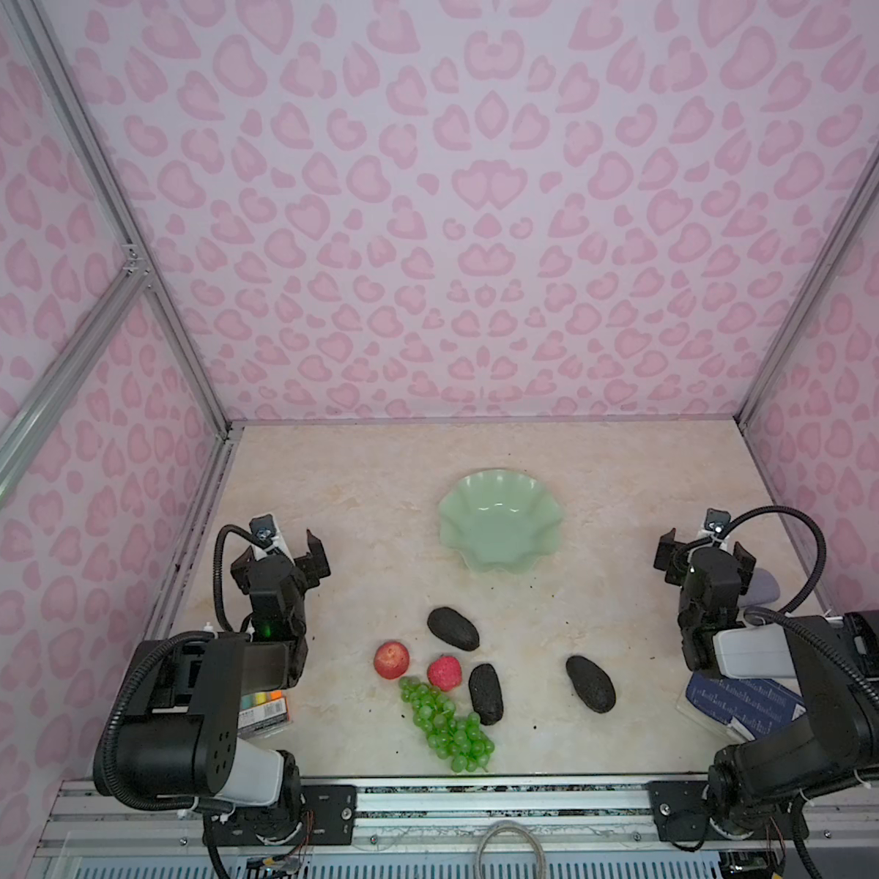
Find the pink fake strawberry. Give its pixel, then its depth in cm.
(444, 673), 83.0 cm
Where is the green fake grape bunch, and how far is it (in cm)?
(461, 741), 76.0 cm
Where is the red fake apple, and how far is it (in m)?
(391, 659), 0.846 m
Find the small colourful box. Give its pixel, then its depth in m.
(265, 710), 0.829 m
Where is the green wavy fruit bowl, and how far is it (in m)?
(496, 518), 1.055 m
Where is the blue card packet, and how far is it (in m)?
(748, 707), 0.821 m
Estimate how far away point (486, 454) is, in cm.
117.5
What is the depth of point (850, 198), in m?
0.891
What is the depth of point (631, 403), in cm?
124.0
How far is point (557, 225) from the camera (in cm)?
94.0
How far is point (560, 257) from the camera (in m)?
0.983
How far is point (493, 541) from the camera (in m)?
1.029
